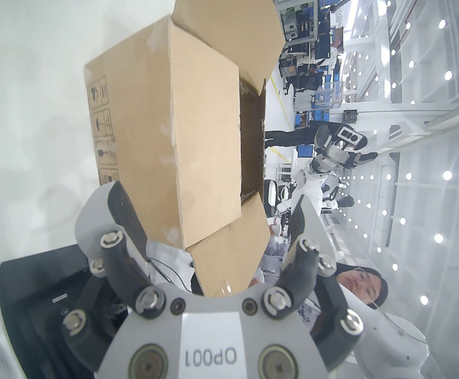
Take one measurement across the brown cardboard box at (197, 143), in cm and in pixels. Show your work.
Physical size ≈ 33.1 cm
Edges: (93, 135), (263, 149)
Size in pixels = sqrt((263 - 93)^2 + (149 - 135)^2) = 171 px
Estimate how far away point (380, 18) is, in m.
4.834
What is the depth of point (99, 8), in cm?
22.6
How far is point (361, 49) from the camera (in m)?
5.874
